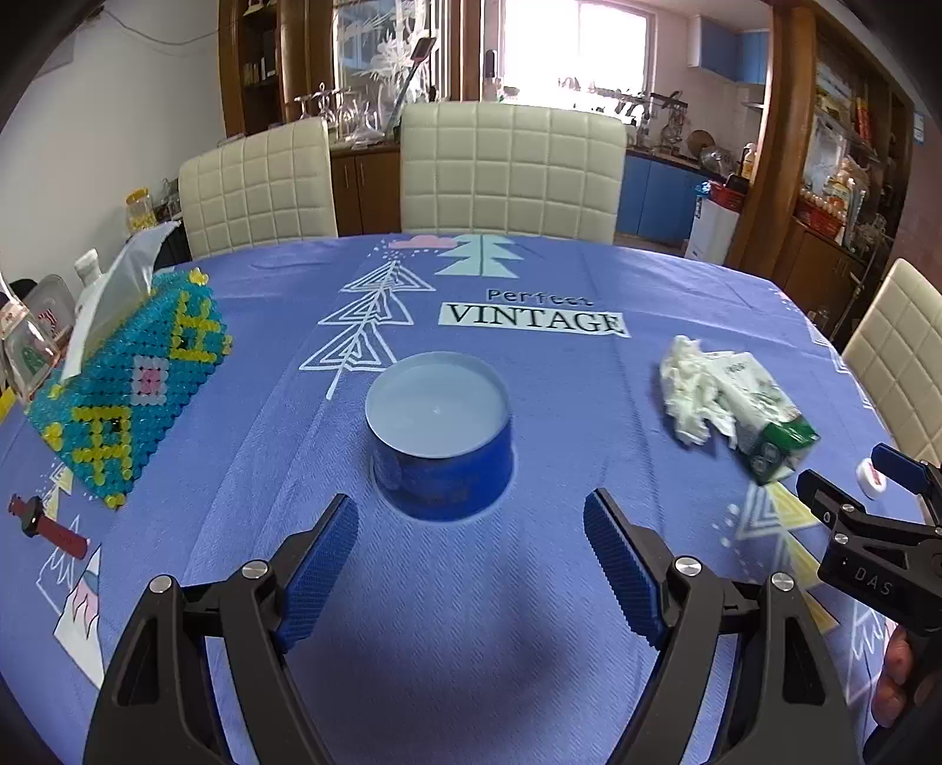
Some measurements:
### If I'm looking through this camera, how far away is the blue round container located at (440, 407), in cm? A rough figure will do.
17 cm

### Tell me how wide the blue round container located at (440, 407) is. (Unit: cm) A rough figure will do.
6 cm

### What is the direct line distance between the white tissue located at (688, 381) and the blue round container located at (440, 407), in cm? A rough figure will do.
18 cm

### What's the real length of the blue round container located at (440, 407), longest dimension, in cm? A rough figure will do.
9 cm

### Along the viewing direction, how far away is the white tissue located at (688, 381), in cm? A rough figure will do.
22 cm

